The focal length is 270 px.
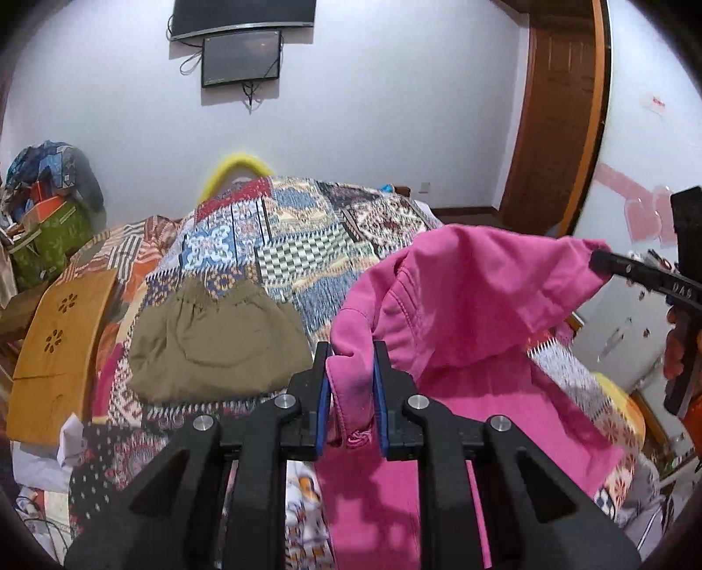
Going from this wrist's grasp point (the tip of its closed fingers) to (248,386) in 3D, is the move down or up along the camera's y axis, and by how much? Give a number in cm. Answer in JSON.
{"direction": "down", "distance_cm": 9.0}

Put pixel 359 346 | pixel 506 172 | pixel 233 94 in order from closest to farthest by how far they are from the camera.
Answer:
pixel 359 346
pixel 233 94
pixel 506 172

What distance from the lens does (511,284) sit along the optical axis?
6.01 inches

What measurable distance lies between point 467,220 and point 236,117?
184.3 cm

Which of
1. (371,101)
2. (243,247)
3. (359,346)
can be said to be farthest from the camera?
(371,101)

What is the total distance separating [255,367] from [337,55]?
60.74 inches

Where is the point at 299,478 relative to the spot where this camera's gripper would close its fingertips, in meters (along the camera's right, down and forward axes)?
(-0.050, 0.150, 0.072)

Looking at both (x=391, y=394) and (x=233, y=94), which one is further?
(x=233, y=94)

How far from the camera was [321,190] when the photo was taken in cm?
76.1

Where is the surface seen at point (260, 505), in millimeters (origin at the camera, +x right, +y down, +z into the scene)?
(-19, 47, 39)

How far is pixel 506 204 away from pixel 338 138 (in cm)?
155.8

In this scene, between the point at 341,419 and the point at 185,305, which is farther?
the point at 185,305

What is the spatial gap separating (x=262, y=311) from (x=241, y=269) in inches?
6.68

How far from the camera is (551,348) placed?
35.6cm

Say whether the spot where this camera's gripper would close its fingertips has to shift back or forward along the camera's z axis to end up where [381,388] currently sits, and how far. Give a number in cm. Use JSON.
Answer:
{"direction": "back", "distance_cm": 4.6}

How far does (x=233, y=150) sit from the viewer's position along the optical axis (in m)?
1.223

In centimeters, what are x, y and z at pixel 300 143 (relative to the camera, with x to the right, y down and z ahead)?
(-29.0, -78.1, 135.3)

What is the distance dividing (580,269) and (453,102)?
1872mm

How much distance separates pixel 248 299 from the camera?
40.9cm

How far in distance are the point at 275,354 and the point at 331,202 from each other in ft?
1.547

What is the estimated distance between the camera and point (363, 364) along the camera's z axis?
99 millimetres

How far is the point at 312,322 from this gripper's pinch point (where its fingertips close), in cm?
27.1

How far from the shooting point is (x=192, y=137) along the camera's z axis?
1.077 m

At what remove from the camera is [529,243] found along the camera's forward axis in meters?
0.158

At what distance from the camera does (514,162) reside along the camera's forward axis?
1812mm

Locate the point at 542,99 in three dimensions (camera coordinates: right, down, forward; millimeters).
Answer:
(1456, -1409, 1309)

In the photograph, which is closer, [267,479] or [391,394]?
[267,479]
